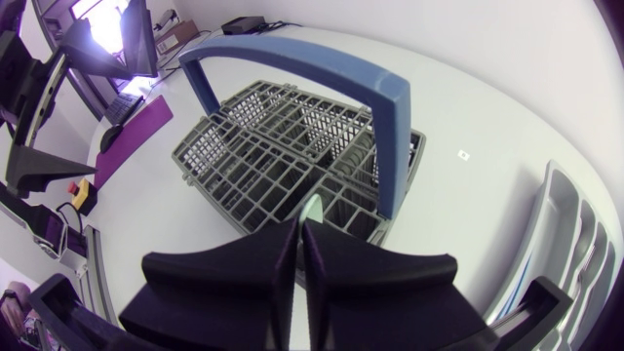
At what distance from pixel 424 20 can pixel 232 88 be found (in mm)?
510

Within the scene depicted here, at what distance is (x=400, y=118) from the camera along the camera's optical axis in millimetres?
76

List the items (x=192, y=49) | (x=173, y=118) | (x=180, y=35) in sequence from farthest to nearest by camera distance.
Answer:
(x=180, y=35) → (x=173, y=118) → (x=192, y=49)

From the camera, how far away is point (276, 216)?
14.2 cm

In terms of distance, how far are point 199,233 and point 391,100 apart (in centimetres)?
30.8

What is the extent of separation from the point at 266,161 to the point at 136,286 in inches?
12.74

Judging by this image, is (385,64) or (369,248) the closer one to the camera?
(369,248)

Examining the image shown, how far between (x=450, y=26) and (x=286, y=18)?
64.2cm

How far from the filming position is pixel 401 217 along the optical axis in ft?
0.797

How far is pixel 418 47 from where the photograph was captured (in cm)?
45.9

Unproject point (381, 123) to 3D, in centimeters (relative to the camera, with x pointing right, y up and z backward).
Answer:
(3.0, 1.6, -8.1)

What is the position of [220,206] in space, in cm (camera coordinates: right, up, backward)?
(-5.9, -3.0, -14.9)

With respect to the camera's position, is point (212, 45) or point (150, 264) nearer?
point (150, 264)

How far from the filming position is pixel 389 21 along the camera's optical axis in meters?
0.467

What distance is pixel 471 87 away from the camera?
353 mm

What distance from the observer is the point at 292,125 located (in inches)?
7.36

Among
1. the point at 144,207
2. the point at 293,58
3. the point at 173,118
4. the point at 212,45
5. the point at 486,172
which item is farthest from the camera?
the point at 173,118

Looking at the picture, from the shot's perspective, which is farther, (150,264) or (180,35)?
(180,35)

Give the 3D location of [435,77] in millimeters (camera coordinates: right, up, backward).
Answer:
(285, 187, -390)

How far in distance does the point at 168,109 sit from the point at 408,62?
25.95 inches

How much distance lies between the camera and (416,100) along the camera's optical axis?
35.8 centimetres

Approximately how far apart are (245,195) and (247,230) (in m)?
0.025

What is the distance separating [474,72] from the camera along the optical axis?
374mm
